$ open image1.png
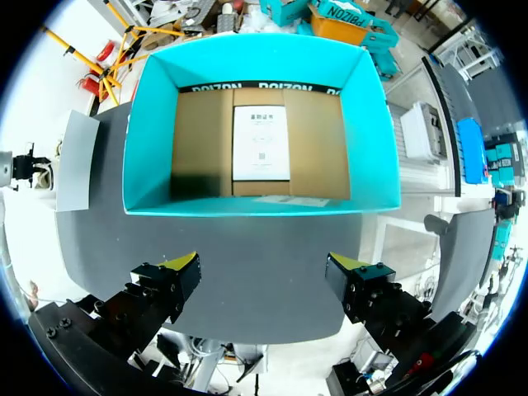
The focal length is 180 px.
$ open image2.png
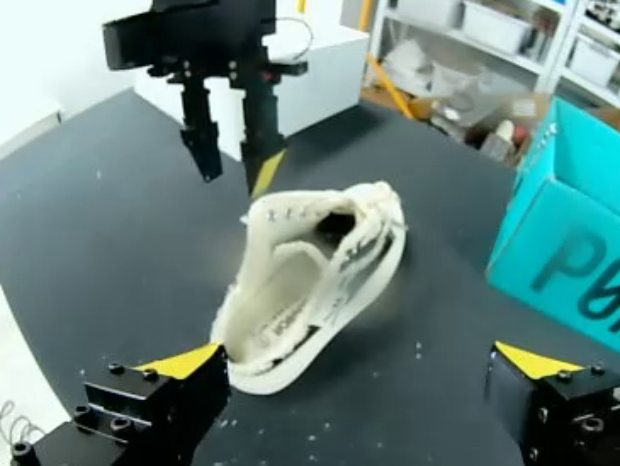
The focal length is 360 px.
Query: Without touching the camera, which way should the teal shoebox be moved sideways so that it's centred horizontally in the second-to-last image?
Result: Right
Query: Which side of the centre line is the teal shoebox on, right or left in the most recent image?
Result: Right
